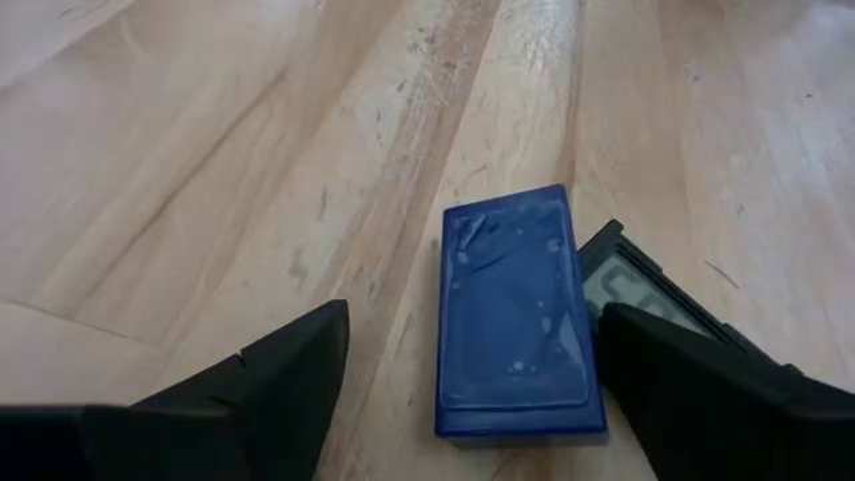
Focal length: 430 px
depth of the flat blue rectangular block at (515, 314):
9.7 cm
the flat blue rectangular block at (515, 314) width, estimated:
3.3 cm
